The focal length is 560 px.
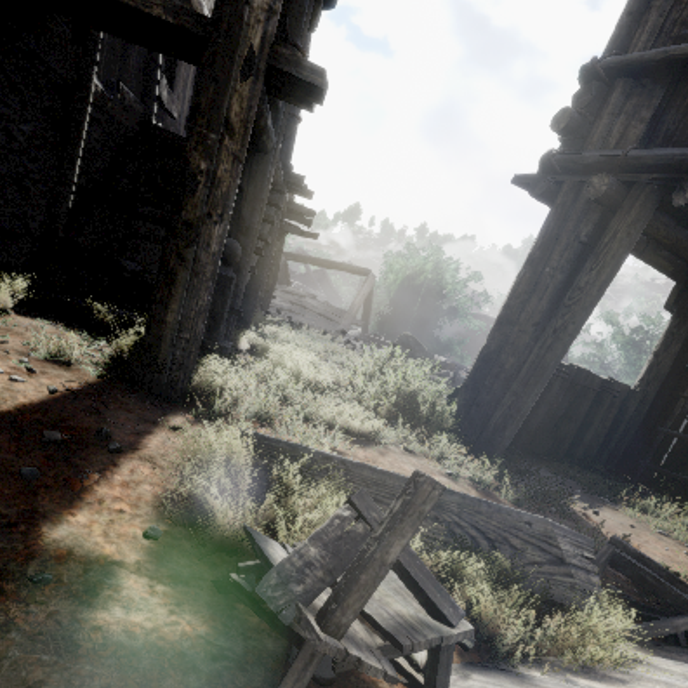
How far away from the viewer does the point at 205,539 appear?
197cm

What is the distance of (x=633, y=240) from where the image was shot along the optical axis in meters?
5.52

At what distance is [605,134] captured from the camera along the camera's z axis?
5932 mm

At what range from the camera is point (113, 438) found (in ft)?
9.30

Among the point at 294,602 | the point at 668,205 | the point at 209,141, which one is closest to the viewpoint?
the point at 294,602

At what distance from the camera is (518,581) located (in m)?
2.52

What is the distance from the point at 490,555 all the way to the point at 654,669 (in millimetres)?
717

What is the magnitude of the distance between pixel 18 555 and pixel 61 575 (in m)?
0.17

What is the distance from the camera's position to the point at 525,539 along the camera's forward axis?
8.76 feet

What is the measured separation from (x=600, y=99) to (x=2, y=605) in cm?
655

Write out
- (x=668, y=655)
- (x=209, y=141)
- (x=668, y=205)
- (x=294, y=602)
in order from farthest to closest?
1. (x=668, y=205)
2. (x=209, y=141)
3. (x=668, y=655)
4. (x=294, y=602)

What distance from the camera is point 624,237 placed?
5.51 meters

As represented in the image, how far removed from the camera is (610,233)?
5.56m

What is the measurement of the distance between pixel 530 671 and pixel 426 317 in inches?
1558

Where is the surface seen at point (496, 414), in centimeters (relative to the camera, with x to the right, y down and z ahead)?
(147, 75, 578)

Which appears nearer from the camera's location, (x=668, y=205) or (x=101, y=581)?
(x=101, y=581)

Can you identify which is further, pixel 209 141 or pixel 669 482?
pixel 669 482

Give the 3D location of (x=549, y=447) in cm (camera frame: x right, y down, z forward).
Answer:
(256, 137, 742)

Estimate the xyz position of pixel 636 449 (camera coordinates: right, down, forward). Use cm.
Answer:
(401, 155, 834)

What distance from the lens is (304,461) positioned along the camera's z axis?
278cm

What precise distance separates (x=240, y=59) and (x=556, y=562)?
3429mm

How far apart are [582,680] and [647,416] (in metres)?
7.11

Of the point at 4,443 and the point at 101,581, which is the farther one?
the point at 4,443
